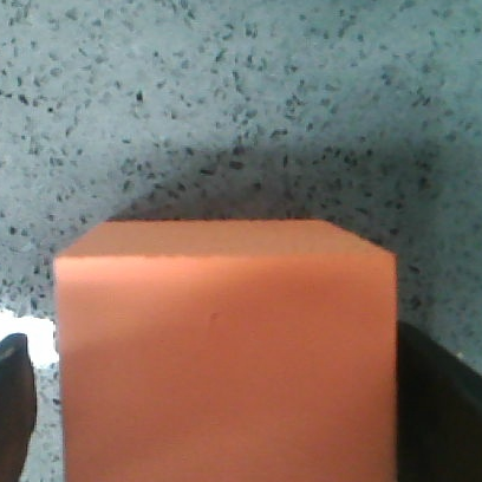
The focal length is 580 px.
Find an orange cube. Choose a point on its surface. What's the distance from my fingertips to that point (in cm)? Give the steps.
Where the fingertips would meet: pixel (221, 372), depth: about 11.7 cm
Orange cube: pixel (227, 347), depth: about 10.1 cm
Forward = object depth - fingertip depth = 10.1 - 11.7 = -1.6 cm
Right of the fingertips: about 0.1 cm
Down from the fingertips: about -0.9 cm
Straight-line distance = sqrt(forward^2 + right^2 + down^2) = sqrt((-1.6)^2 + 0.1^2 + (-0.9)^2) = 1.8 cm
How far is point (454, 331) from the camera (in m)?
0.166
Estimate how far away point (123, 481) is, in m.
0.102
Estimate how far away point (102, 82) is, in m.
0.155
